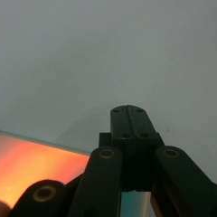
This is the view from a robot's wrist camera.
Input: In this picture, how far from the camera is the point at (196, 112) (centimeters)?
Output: 13.3
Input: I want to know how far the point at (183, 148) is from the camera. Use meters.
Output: 0.123
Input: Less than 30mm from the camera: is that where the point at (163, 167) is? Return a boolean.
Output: False
